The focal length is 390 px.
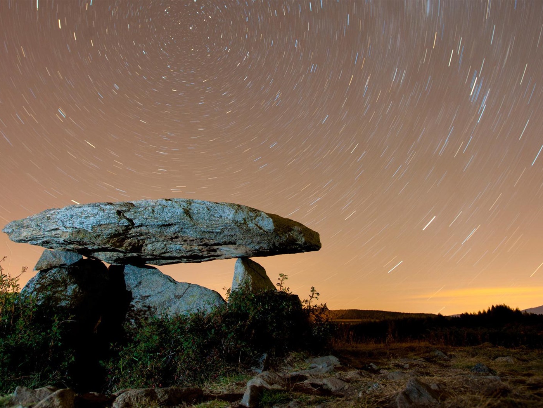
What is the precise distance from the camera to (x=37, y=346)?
9.17 metres

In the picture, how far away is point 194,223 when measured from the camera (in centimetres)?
1138

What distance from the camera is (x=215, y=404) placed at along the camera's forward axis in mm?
6293

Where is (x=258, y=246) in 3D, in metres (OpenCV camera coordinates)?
(-0.41, 1.35, 12.25)

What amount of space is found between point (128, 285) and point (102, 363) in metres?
3.55

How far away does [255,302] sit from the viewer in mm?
10968

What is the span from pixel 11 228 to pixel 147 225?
451cm

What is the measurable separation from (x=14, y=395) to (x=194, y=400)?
9.78 ft

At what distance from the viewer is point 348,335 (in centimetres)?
1689

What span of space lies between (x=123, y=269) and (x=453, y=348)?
38.2ft

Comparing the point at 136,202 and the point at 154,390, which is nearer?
the point at 154,390

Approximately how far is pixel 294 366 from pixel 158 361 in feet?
11.1

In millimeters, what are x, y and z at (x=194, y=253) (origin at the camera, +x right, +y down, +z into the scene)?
(-2563, 1647, 12955)

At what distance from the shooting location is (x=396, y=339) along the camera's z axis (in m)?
16.4

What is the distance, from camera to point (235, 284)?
12.6m

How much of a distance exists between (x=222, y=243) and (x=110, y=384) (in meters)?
4.88

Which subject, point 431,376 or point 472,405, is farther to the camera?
point 431,376

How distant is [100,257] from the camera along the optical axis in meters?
13.2

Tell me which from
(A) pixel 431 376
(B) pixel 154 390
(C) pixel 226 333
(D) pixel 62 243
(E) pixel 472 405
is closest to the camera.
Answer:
(E) pixel 472 405

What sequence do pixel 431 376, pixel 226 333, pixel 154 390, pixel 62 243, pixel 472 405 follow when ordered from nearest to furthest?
pixel 472 405 < pixel 154 390 < pixel 431 376 < pixel 226 333 < pixel 62 243

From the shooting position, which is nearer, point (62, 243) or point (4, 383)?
point (4, 383)

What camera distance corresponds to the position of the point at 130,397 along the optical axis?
6.30 m

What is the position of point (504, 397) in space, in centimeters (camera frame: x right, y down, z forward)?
(305, 254, 515)
